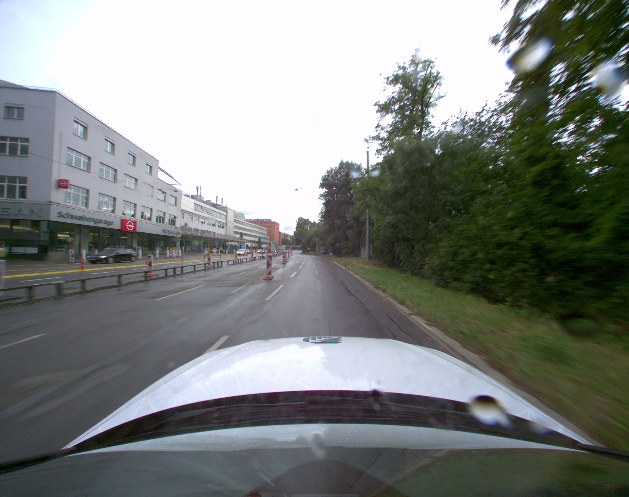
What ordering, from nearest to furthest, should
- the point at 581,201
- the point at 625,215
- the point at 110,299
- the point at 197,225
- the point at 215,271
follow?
the point at 625,215
the point at 581,201
the point at 110,299
the point at 215,271
the point at 197,225

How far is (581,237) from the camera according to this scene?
18.8 feet

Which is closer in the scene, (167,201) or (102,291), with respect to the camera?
(102,291)

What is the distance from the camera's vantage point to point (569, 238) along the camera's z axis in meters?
6.61

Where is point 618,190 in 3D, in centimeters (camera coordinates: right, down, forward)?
(632, -118, 496)

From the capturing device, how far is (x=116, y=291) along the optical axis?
9267 mm

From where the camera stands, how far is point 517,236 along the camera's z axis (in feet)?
25.3

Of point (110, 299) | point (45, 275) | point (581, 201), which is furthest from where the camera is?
point (45, 275)

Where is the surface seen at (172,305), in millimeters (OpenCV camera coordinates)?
(-4107, 1628, 6613)

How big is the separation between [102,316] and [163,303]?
1470 millimetres

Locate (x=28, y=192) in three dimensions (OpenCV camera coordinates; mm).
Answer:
(-28789, -5336, 23352)

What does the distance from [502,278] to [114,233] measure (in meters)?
41.9

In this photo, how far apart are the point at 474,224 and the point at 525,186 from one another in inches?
72.5

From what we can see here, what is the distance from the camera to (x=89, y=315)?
5658 mm

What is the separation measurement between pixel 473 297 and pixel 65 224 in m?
36.2

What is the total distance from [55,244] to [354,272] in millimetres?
30483

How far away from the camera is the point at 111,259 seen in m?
22.2

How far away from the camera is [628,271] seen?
16.1 ft

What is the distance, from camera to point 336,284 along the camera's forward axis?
10231 mm

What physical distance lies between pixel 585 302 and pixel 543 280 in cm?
85

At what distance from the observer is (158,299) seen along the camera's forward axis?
7.57 metres

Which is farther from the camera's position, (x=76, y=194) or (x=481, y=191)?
(x=76, y=194)

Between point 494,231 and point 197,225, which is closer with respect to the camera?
point 494,231
